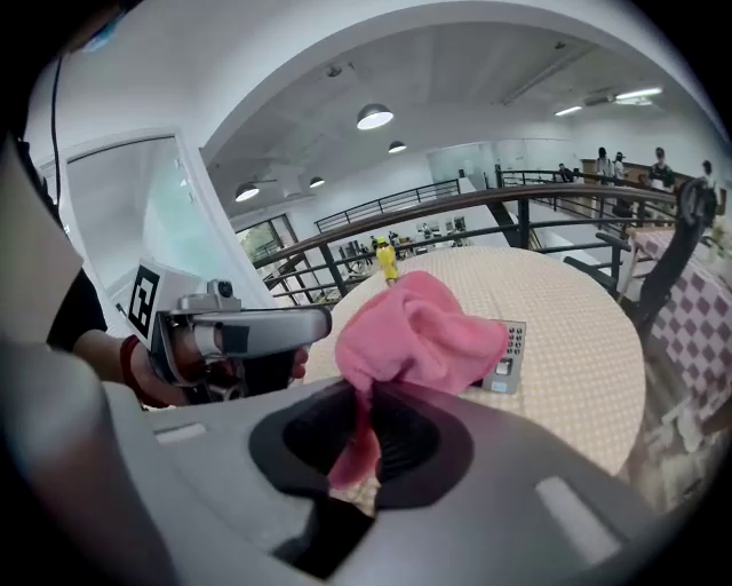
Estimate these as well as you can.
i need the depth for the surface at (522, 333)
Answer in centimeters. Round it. 18 cm
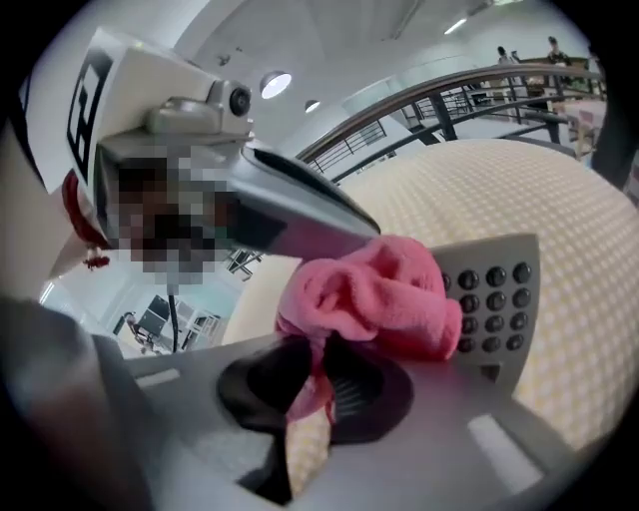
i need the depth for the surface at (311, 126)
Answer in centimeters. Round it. 485 cm
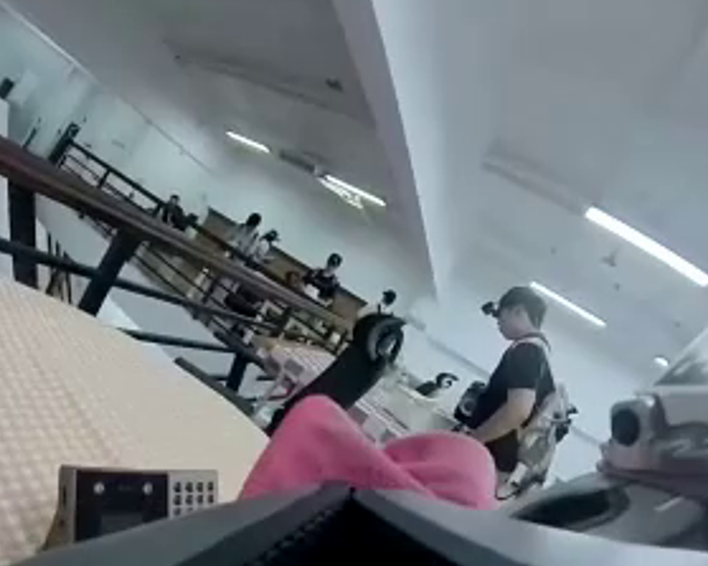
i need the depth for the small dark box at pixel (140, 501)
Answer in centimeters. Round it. 28 cm
